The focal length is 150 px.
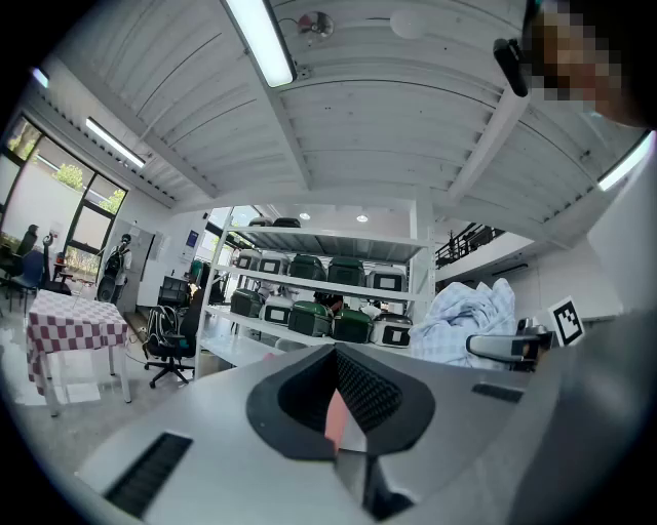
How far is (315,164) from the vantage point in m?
1.721

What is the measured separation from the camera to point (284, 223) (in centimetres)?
150.4

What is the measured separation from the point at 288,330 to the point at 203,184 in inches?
110.23

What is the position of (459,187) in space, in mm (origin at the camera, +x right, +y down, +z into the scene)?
(1478, -867, 1355)

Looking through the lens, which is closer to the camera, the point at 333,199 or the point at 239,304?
the point at 239,304

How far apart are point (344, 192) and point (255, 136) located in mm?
1274

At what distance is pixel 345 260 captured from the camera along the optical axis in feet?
4.073

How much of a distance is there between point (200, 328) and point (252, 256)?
0.895m

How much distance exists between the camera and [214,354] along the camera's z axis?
1.404 m

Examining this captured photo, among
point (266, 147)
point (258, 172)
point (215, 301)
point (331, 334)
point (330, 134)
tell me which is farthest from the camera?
point (215, 301)

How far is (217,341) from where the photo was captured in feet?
4.183

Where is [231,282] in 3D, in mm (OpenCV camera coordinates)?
(-3540, 712, 5015)

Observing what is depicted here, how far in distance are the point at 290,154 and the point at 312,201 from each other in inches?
29.69

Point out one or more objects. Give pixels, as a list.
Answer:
- cloth (467, 318)

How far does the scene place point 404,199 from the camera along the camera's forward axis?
1.722m

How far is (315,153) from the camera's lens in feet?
5.112

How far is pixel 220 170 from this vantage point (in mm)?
1901

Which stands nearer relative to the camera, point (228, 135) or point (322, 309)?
point (322, 309)
